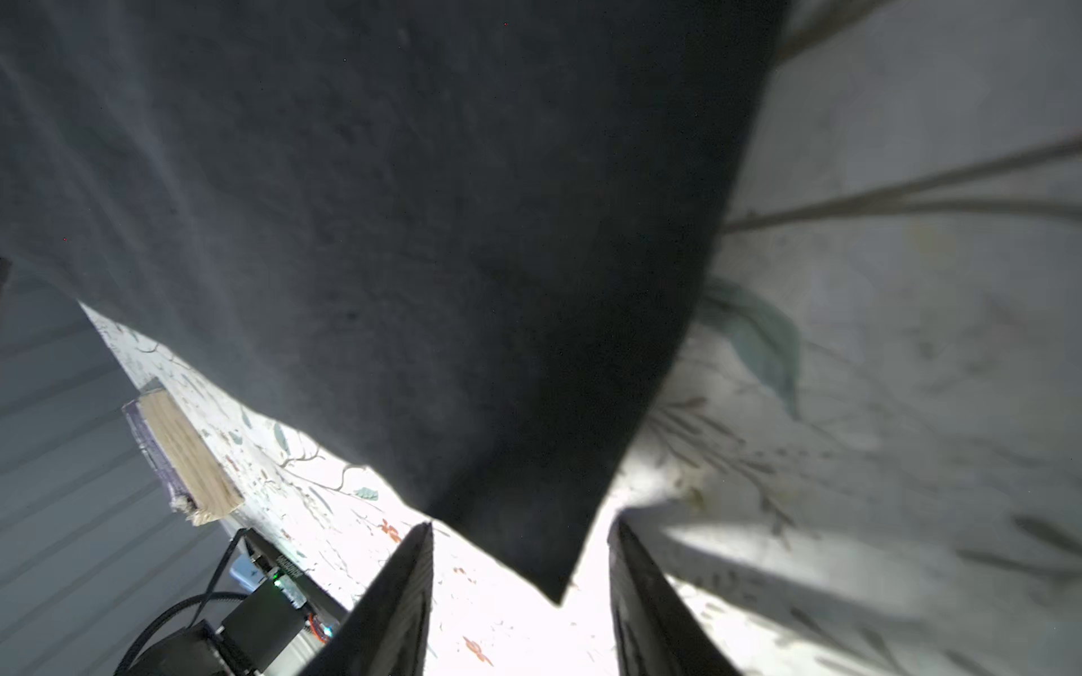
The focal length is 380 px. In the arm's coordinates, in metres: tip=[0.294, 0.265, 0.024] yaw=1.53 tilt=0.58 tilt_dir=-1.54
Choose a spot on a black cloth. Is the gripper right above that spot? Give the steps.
Black cloth: pixel (396, 205)
Going straight down, the gripper lands at: (547, 501)
Error right in the picture ≈ -0.016 m
Error up in the picture ≈ 0.077 m
Picture right, in the arm's axes = (cos(yaw), sin(yaw)) = (cos(1.53), sin(1.53)) = (0.041, 0.999)
Picture up, in the arm's axes = (-sin(yaw), cos(yaw)) = (-0.999, 0.041)
Move = error right × picture right + error up × picture up = -0.016 × (0.041, 0.999) + 0.077 × (-0.999, 0.041) = (-0.078, -0.013) m
New position = tip + move = (0.294, 0.265) + (-0.078, -0.013) = (0.216, 0.252) m
Distance to move = √((-0.078)² + (-0.013)²) = 0.079 m
Lined up (within 0.02 m)? 0.079 ≥ 0.02, so no
